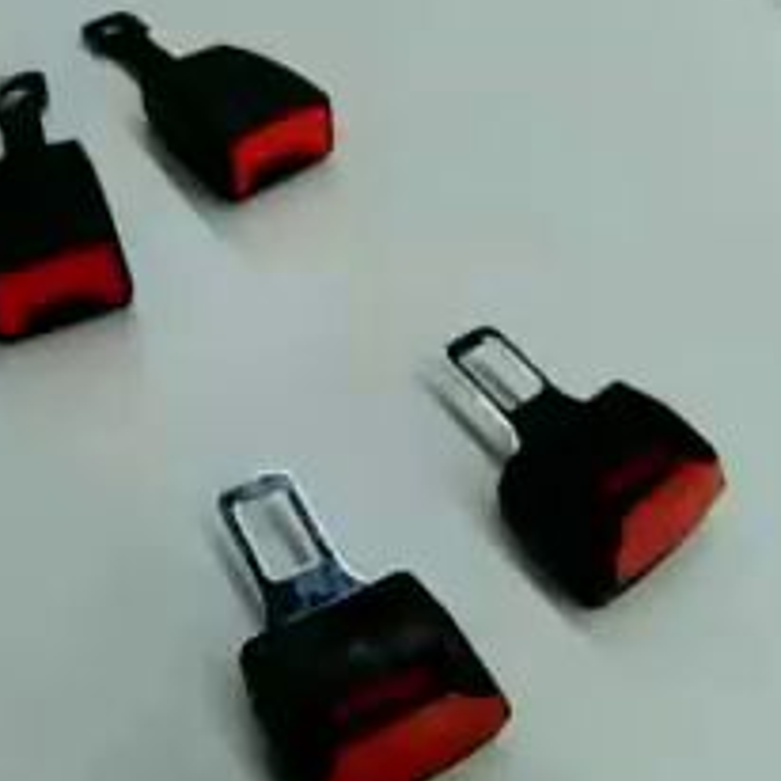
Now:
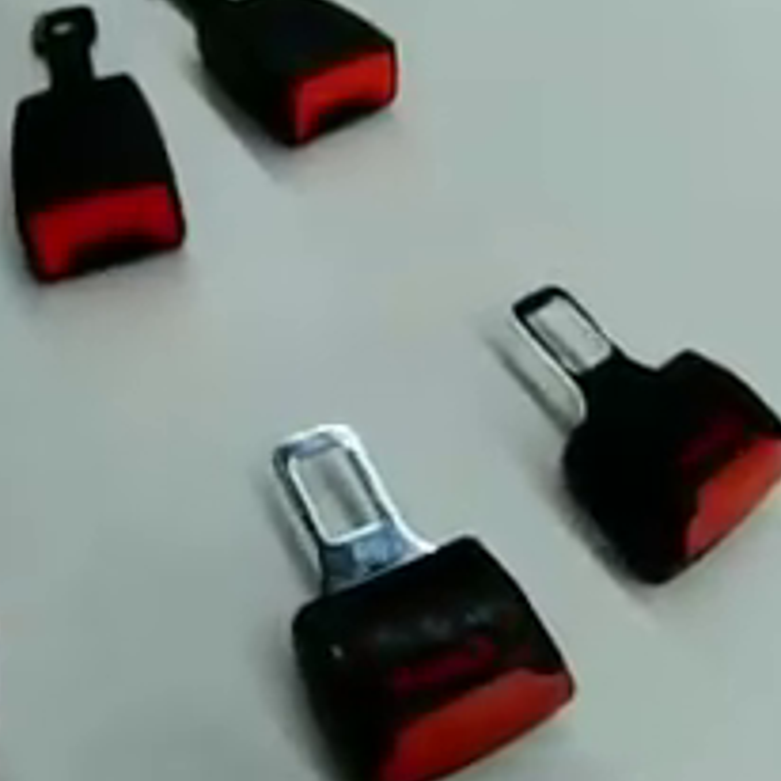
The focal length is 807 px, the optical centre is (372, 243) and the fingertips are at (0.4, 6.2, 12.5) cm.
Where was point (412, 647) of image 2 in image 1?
[352, 677]
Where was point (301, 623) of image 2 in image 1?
[248, 655]
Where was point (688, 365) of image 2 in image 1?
[617, 396]
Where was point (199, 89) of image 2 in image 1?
[145, 148]
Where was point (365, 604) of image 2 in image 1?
[308, 636]
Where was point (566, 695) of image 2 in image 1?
[503, 718]
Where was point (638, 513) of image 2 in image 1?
[570, 542]
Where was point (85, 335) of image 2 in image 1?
[40, 393]
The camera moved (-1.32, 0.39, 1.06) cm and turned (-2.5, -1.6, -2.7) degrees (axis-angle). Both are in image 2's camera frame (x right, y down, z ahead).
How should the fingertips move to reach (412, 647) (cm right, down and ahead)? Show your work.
In image 1: (352, 677)
Lens distortion: too large to triangulate
Estimated depth: about 15.0 cm
Right of the camera: about 0.8 cm
Down from the camera: about 8.3 cm
From the fingertips = (right, down, depth) - fingertips = (0.8, 8.3, 15.0) - (0.4, 6.2, 12.5) = (0.4, 2.1, 2.5) cm
Between the fingers? no
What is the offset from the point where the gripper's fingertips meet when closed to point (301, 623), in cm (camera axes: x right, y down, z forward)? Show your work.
In image 1: (248, 655)
Lens distortion: too large to triangulate
Estimated depth: about 16.0 cm
Right of the camera: about -1.5 cm
Down from the camera: about 8.2 cm
From the fingertips = (right, down, depth) - fingertips = (-1.5, 8.2, 16.0) - (0.4, 6.2, 12.5) = (-1.9, 2.0, 3.5) cm
Between the fingers? no
